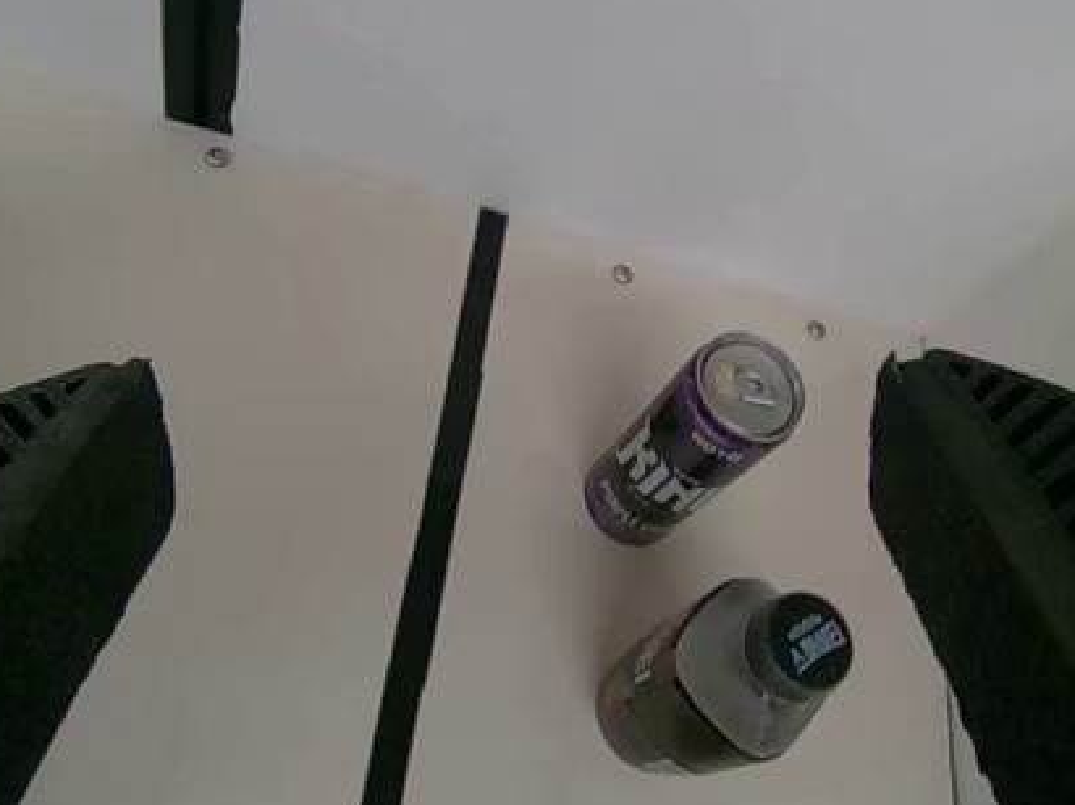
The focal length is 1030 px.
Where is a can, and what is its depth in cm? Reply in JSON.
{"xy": [677, 454], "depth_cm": 48.5}
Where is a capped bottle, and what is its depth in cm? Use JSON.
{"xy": [706, 688], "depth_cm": 42.2}
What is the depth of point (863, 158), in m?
0.588
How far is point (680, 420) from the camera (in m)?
0.474
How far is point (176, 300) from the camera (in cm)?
55.8
